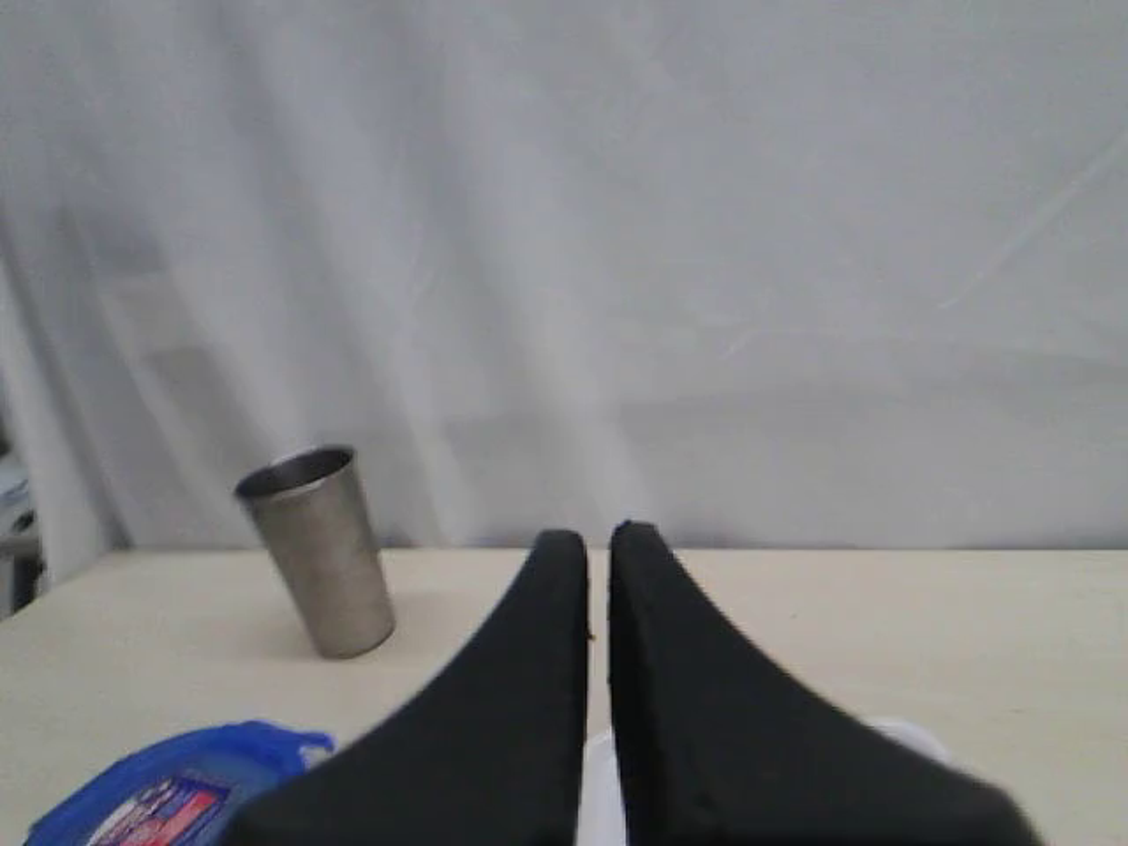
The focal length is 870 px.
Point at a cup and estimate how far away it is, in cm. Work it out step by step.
Position in the image: (325, 550)
Endpoints: (289, 457), (355, 656)
Size in the image = sqrt((355 - 289)^2 + (656 - 457)^2) = 210 px
True size ≈ 16.3 cm
Distance = focal length * true size / size in the image = 870 * 16.3 / 210 = 67.5 cm
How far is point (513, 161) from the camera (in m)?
0.604
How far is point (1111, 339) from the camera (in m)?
0.528
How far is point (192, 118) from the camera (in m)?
0.672
